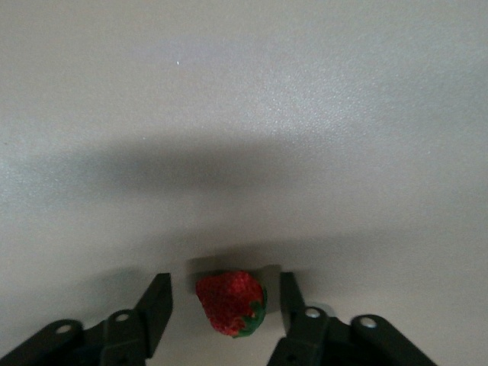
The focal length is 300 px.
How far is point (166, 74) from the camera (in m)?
0.145
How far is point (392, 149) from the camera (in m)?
0.149
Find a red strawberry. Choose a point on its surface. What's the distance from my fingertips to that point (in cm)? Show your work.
Where the fingertips would meet: at (226, 291), depth ≈ 16.4 cm
Red strawberry: at (232, 297), depth ≈ 14.6 cm
Ahead = object depth - fingertip depth = 14.6 - 16.4 = -1.8 cm
Right of the fingertips ≈ 0.4 cm
Down from the fingertips ≈ -0.4 cm
Total distance = √(ahead² + right² + down²) = √((-1.8)² + 0.4² + (-0.4)²) = 1.9 cm
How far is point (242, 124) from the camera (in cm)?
14.8
